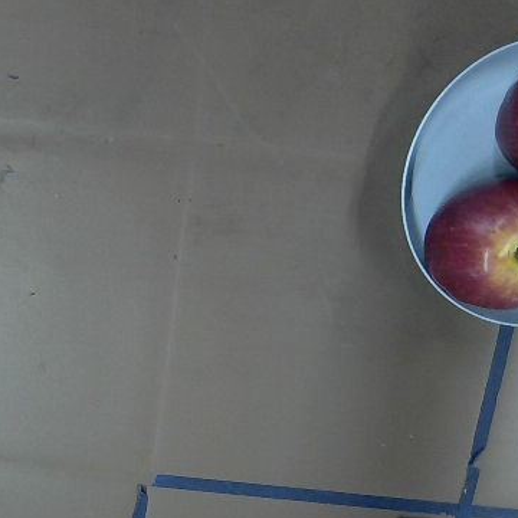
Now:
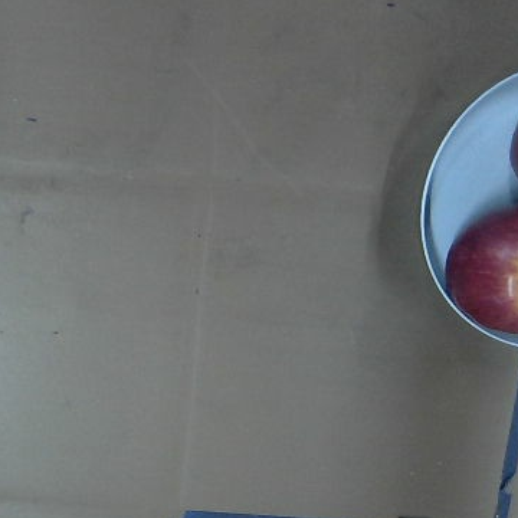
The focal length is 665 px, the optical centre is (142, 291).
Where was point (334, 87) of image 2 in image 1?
[320, 53]
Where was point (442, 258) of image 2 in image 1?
[422, 231]
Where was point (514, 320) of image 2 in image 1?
[488, 294]
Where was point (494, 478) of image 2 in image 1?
[464, 453]
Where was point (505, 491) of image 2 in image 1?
[474, 466]
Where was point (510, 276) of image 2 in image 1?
[486, 250]
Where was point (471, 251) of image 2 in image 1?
[449, 224]
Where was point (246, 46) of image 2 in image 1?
[233, 9]
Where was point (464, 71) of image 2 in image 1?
[452, 42]
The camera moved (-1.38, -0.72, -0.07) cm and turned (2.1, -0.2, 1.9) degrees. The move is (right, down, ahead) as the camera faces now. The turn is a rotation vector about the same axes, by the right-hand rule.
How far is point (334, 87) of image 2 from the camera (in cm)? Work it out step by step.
In image 1: (320, 53)
Lens distortion: small
Corrected for the turn = (320, 53) rotated by (-2.1, 0.2, -1.9) degrees = (313, 74)
Shift in x = 313 - 334 = -21 px
Pixels from centre = 313 - 142 = 171 px
Depth = (focal length × move right - pixels from centre × move ahead) / shift = (665 × (-1.38) - 171 × (-0.07)) / (-21) = (-917.7 - (-11.97)) / (-21) = -905.73 / (-21) = 43.1 cm
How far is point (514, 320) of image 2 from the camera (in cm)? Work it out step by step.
In image 1: (488, 294)
Lens distortion: small
Corrected for the turn = (488, 294) rotated by (-2.1, 0.2, -1.9) degrees = (491, 307)
Shift in x = 491 - 514 = -23 px
Pixels from centre = 491 - 142 = 349 px
Depth = (focal length × move right - pixels from centre × move ahead) / shift = (665 × (-1.38) - 349 × (-0.07)) / (-23) = (-917.7 - (-24.43)) / (-23) = -893.27 / (-23) = 38.8 cm
